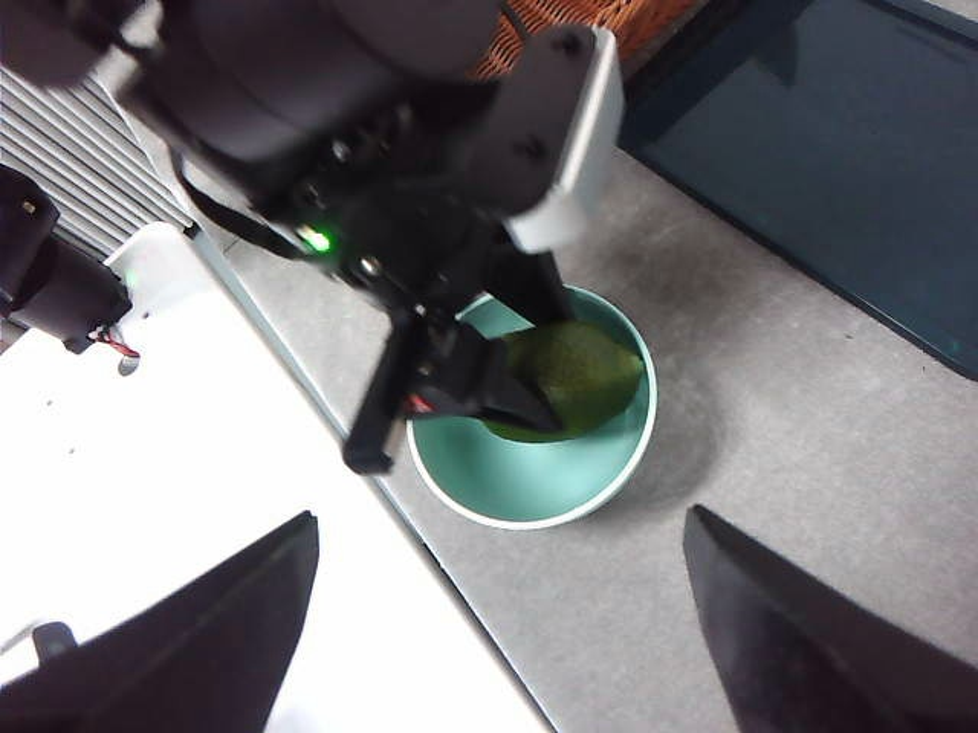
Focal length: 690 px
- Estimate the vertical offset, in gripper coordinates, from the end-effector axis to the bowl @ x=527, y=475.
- down 0.109 m
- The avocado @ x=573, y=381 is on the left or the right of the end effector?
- right
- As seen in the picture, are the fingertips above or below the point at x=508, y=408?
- below
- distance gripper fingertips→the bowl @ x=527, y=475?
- roughly 0.232 m
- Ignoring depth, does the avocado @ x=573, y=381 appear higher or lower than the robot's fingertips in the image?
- higher
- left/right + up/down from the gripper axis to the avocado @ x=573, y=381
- right 0.030 m and down 0.039 m
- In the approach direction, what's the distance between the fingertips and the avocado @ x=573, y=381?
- roughly 0.164 m
